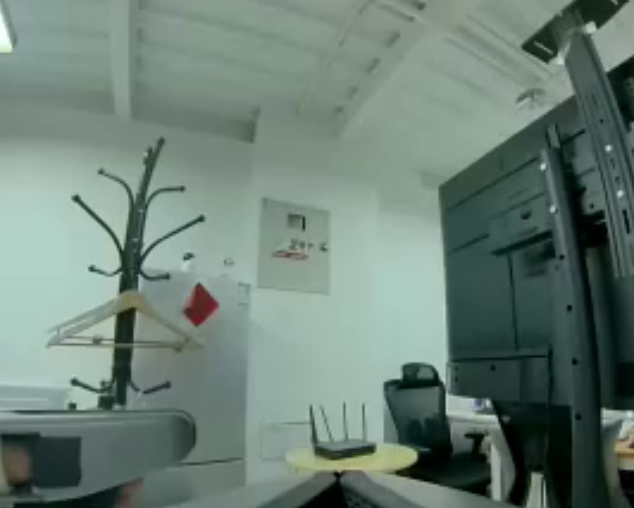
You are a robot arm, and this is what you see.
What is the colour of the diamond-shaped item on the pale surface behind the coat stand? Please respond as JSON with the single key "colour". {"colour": "red"}
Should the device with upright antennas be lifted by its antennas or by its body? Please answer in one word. Body
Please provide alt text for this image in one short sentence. A low view of an office shows a coat stand, a router on a round table, and the back of a large mounted screen.
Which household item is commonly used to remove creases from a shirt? A clothes iron
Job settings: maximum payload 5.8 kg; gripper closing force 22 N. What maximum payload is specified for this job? 5.8 kg
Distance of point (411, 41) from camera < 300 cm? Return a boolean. true
